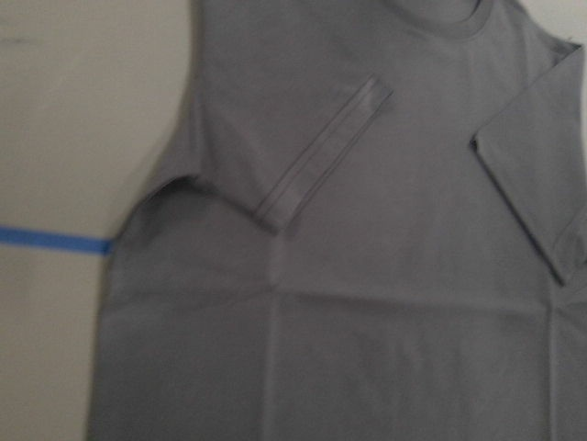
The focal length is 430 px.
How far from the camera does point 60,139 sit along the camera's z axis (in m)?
0.26

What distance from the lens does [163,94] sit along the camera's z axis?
28.3 centimetres

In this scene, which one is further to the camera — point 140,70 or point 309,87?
point 309,87

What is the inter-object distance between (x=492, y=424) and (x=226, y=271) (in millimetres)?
235

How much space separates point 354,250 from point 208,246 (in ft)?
0.34

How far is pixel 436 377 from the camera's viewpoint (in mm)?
314

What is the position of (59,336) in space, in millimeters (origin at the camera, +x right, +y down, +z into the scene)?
(-129, 63, 235)

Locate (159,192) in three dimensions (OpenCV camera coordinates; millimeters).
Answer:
(-85, -19, 269)

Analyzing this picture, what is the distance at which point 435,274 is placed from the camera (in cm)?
33.0

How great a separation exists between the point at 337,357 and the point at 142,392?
0.407 feet

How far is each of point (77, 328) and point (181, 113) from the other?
5.79 inches

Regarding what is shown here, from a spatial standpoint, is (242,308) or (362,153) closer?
(242,308)

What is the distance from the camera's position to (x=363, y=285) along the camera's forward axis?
0.30m

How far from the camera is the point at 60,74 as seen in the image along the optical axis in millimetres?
261

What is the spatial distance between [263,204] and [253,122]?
0.06m

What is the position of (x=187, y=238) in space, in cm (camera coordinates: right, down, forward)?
(-6.7, 1.0, 26.9)

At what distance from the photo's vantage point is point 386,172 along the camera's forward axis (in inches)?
13.06

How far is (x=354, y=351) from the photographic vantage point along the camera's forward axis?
294mm

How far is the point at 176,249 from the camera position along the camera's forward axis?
26.5 centimetres

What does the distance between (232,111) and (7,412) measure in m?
0.22

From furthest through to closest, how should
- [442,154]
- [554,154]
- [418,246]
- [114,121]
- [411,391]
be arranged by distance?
[554,154], [442,154], [418,246], [411,391], [114,121]

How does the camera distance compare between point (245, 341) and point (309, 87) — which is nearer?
point (245, 341)

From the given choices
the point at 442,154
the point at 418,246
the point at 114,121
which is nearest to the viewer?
the point at 114,121
